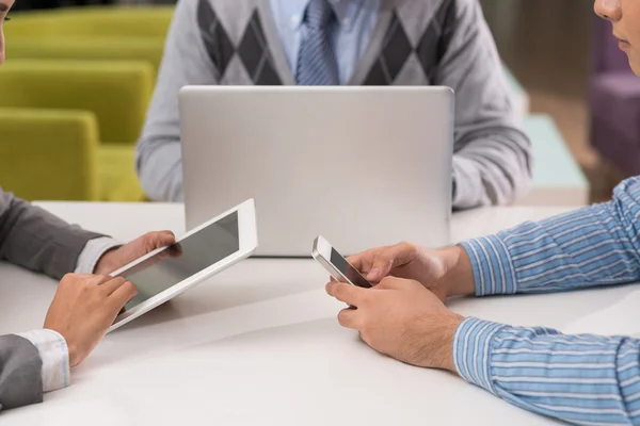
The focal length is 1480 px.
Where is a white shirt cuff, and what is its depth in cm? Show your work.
Pixel: (51, 358)
Edge pixels: (42, 330), (61, 387)
Apparent size = √((61 − 42)² + (387 − 330)²) = 60 px
True size ≈ 6.6 cm
Depth = focal length × true size / apparent size = 1480 × 6.6 / 60 = 162.8 cm
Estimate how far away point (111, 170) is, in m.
3.499
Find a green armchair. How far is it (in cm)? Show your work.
Pixel: (91, 34)
Edge pixels: (5, 34), (168, 30)
Apparent size = √((168 − 5)² + (34 − 30)²) = 163 px
True size ≈ 48.2 cm
Depth = focal length × true size / apparent size = 1480 × 48.2 / 163 = 437.6 cm
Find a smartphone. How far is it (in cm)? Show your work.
Pixel: (337, 264)
Edge pixels: (314, 244), (370, 288)
Apparent size = √((370 − 314)² + (288 − 244)²) = 71 px
True size ≈ 8.5 cm
Depth = focal length × true size / apparent size = 1480 × 8.5 / 71 = 177.2 cm
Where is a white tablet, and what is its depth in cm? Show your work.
Pixel: (189, 260)
Edge pixels: (108, 331), (255, 217)
Apparent size = √((255 − 108)² + (331 − 217)²) = 186 px
True size ≈ 22.6 cm
Depth = focal length × true size / apparent size = 1480 × 22.6 / 186 = 179.8 cm
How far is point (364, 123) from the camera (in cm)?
192.0
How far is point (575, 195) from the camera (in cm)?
355.5
